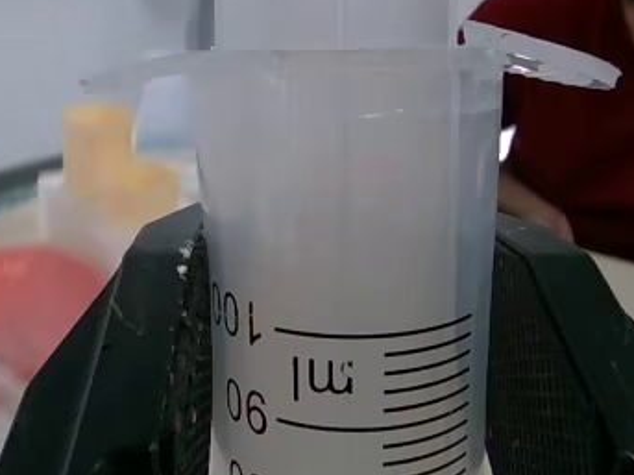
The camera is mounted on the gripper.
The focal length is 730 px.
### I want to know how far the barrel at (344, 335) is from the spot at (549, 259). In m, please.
The distance is about 0.024 metres.

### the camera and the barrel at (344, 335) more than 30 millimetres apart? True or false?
True.

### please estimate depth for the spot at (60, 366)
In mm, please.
About 67 millimetres from the camera.

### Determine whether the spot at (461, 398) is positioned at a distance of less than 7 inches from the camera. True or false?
True.

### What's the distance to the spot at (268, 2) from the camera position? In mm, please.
Approximately 78 millimetres.

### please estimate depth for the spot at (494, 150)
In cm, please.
8.4 centimetres or so.

